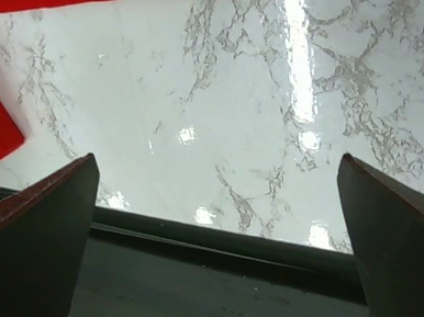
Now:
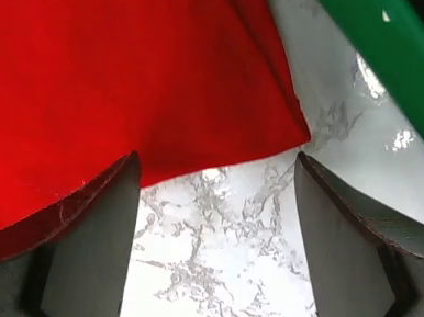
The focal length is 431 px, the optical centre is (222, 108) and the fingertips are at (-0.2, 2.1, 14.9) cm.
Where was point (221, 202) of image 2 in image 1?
[411, 12]
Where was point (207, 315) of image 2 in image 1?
[348, 112]
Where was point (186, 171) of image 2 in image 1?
out of view
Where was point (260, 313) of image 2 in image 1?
[393, 125]
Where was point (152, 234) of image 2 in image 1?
[339, 24]
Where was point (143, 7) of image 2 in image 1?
out of view
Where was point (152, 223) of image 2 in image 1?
[344, 15]
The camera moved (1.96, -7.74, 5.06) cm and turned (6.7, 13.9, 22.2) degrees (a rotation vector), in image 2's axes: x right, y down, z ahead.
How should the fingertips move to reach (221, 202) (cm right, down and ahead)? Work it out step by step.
In image 1: (411, 12)
Lens distortion: small
With the camera's turn undone = (411, 12) rotated by (-6.7, -13.9, -22.2) degrees = (260, 28)
Shift in y = 28 - 202 = -174 px
Pixels from centre = 28 - 108 = -80 px
Depth = (focal length × move down - pixels from centre × move ahead) / shift = (431 × (-7.74) - (-80) × 5.06) / (-174) = (-3335.94 - (-404.8)) / (-174) = -2931.14 / (-174) = 16.8 cm
Right of the camera = (x - centre x) × depth / focal length = (221 - 222) × 16.8 / 431 = 0.0 cm
Down from the camera = (y - centre y) × depth / focal length = (202 - 108) × 16.8 / 431 = 3.7 cm
Offset = (right, down, depth) - fingertips = (0.0, 3.7, 16.8) - (-0.2, 2.1, 14.9) = (0.2, 1.6, 1.9) cm
Is that point where the fingertips would close? no
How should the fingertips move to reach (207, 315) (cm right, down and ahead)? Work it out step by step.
In image 1: (348, 112)
Lens distortion: small
With the camera's turn undone = (348, 112) rotated by (-6.7, -13.9, -22.2) degrees = (245, 134)
Shift in y = 134 - 315 = -181 px
Pixels from centre = 134 - 108 = 26 px
Depth = (focal length × move down - pixels from centre × move ahead) / shift = (431 × (-7.74) - 26 × 5.06) / (-181) = (-3335.94 - 131.56) / (-181) = -3467.5 / (-181) = 19.2 cm
Right of the camera = (x - centre x) × depth / focal length = (207 - 222) × 19.2 / 431 = -0.7 cm
Down from the camera = (y - centre y) × depth / focal length = (315 - 108) × 19.2 / 431 = 9.2 cm
Offset = (right, down, depth) - fingertips = (-0.7, 9.2, 19.2) - (-0.2, 2.1, 14.9) = (-0.5, 7.1, 4.3) cm
Is that point where the fingertips would close? no
